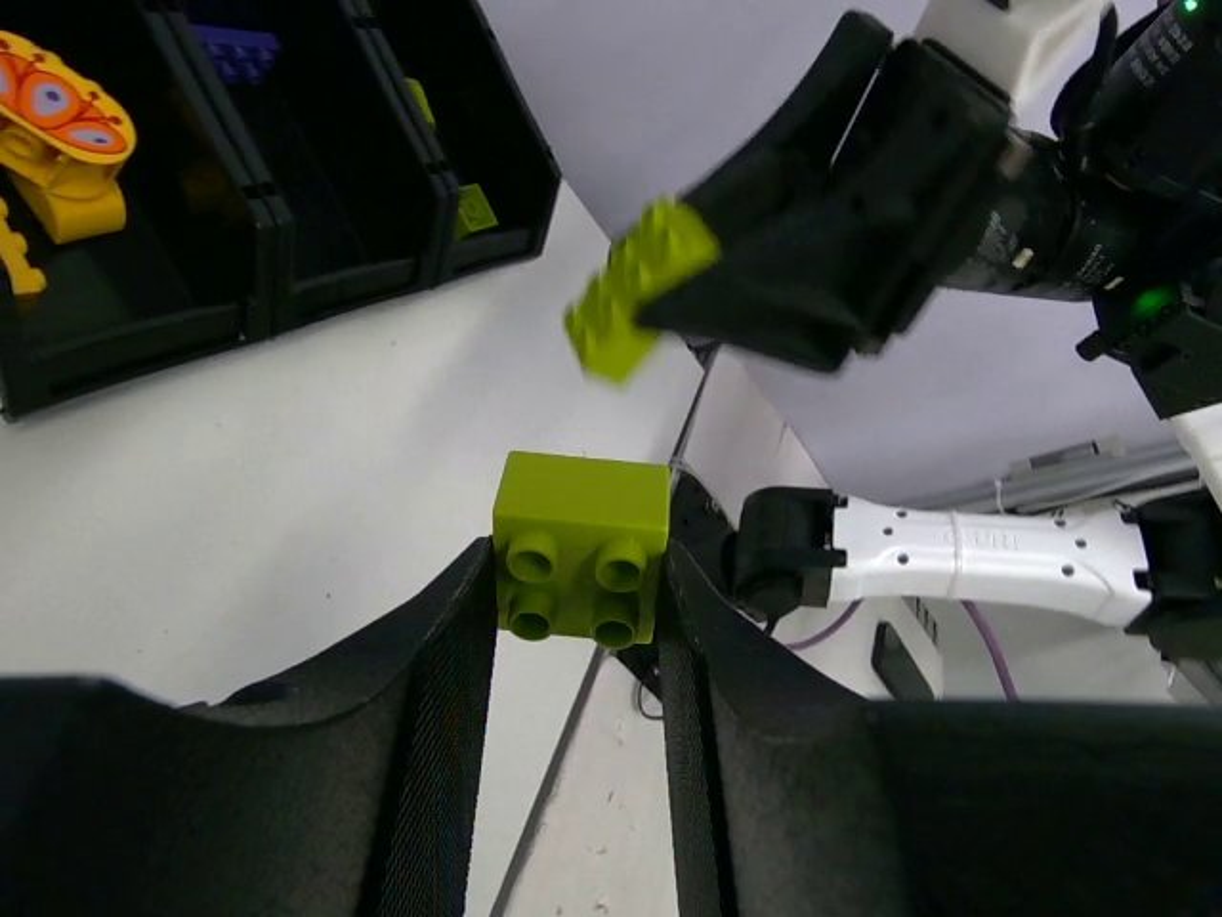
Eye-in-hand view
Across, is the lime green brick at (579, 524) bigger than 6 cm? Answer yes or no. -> no
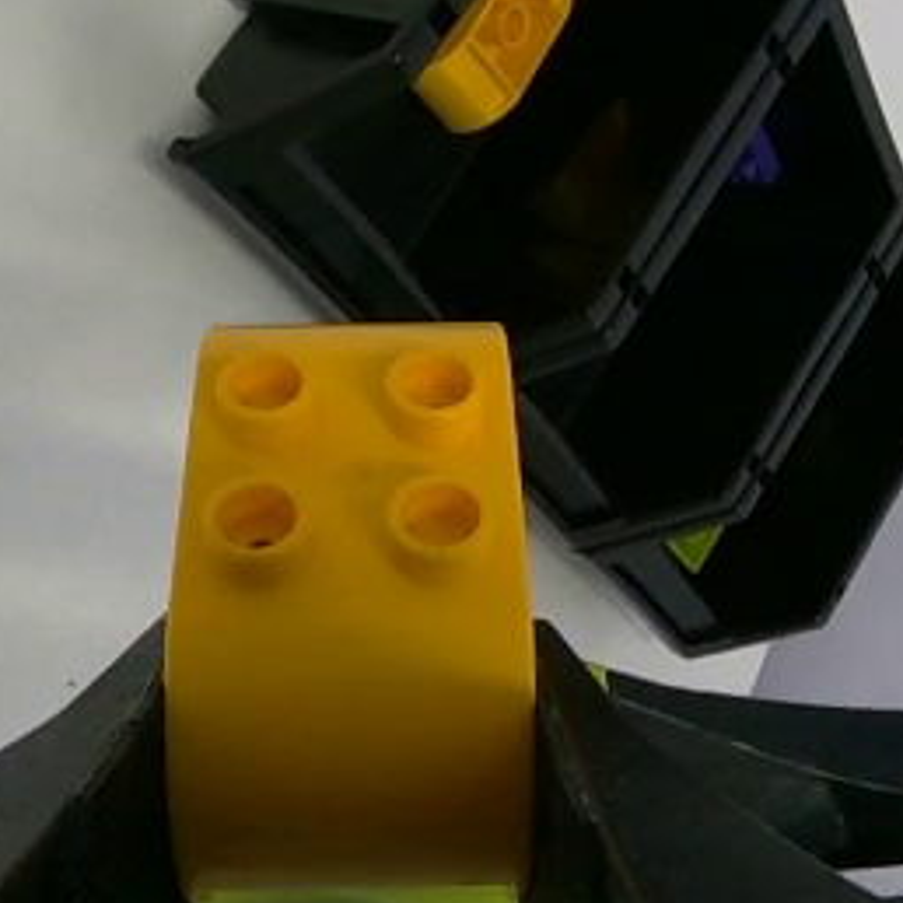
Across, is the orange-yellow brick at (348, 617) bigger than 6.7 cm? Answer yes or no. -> no
